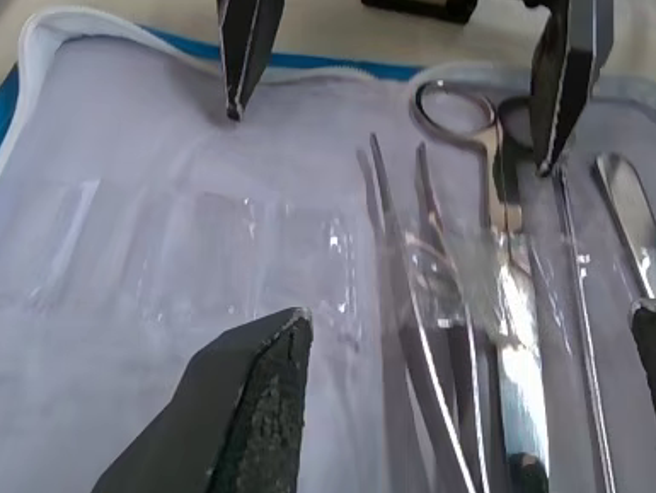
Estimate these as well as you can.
[request] Of the surface at column 270, row 396 and the instruments at column 518, row 364, is the latter farther from the camera? Yes or no?
[reply] yes
[request] So how far is the surface at column 316, row 63 from the instruments at column 518, row 364?
[reply] about 0.111 m
[request] Is the camera more than 0.05 m away from the surface at column 172, row 318? Yes or no?
[reply] yes
